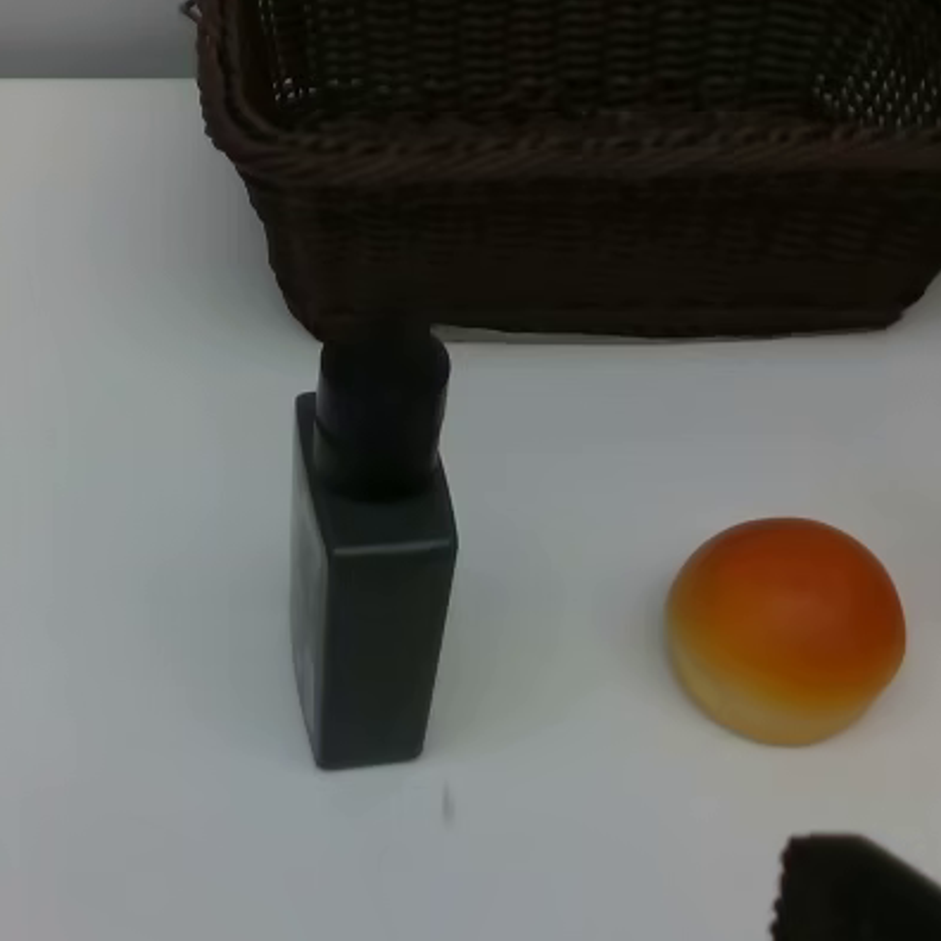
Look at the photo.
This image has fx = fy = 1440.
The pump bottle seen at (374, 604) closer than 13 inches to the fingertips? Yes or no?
yes

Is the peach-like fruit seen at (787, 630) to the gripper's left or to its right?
Looks like right.

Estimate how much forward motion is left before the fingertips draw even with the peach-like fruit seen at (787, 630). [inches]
Approximately 10.5 inches.

